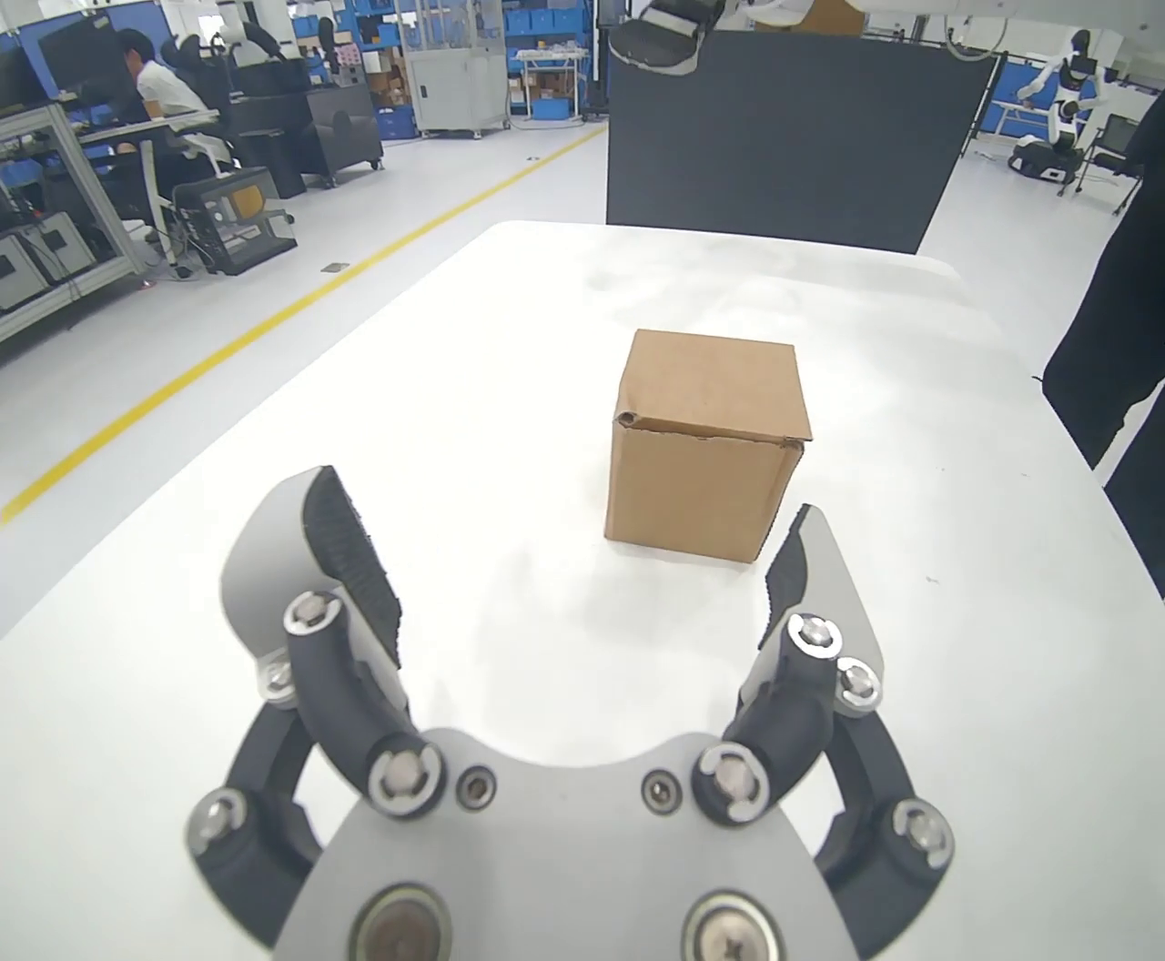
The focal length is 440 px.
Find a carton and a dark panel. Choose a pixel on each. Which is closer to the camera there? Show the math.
Carton: pixel (704, 447), depth: about 18.5 cm
Dark panel: pixel (784, 137), depth: about 87.3 cm
Comparison: 18.5 < 87.3
Closer: carton
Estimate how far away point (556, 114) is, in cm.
565.4
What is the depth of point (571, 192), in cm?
323.1
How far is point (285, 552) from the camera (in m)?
0.080
